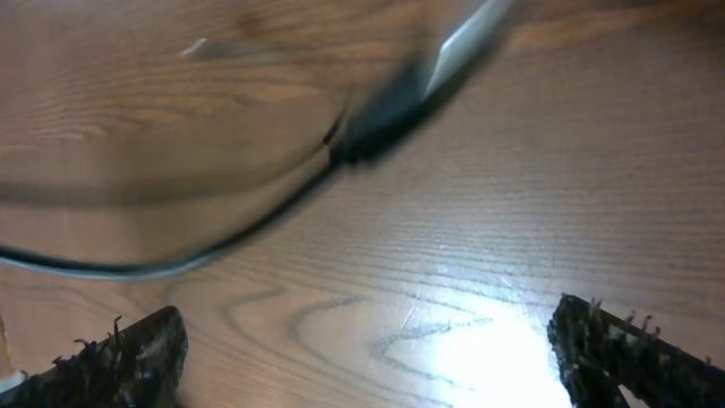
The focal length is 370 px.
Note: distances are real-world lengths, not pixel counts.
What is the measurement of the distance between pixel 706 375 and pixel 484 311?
213mm

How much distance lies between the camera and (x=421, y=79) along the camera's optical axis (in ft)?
0.871

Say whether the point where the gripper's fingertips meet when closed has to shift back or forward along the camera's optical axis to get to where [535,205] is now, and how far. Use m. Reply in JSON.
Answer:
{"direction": "forward", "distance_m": 0.145}

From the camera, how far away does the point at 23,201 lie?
0.633m

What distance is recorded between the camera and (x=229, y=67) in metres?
0.355

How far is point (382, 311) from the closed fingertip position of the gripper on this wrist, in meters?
0.221

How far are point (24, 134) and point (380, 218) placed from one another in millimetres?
648

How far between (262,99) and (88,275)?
43.8 centimetres

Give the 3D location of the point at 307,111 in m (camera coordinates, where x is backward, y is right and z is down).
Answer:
(-0.318, -0.045, -0.078)

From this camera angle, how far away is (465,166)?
0.849 ft

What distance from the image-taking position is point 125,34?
42.8 cm

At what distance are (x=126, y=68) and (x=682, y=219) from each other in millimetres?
542

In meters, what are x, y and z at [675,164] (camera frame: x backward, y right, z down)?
(-0.203, 0.176, -0.021)

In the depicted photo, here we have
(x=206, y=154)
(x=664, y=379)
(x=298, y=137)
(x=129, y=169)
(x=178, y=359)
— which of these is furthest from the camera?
(x=129, y=169)

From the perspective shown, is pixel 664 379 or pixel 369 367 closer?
pixel 664 379

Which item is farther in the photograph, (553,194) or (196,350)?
(196,350)

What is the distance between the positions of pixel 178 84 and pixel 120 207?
0.201 m

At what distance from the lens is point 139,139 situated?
0.441 meters

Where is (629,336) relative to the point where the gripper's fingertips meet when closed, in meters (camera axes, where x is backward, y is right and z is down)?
(0.021, 0.055, -0.008)

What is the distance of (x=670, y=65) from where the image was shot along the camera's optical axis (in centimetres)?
19.8

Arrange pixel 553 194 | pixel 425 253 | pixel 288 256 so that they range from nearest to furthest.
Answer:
pixel 553 194, pixel 425 253, pixel 288 256

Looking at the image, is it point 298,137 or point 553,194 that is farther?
point 298,137

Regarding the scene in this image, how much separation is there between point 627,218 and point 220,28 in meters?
0.370

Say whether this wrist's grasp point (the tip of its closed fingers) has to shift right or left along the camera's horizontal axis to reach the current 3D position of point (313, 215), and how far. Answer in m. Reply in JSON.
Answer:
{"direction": "left", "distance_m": 0.041}

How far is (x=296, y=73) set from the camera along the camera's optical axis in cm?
31.8

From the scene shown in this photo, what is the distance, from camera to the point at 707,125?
194mm

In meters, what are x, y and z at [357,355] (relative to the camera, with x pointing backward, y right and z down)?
(-0.327, -0.002, 0.136)
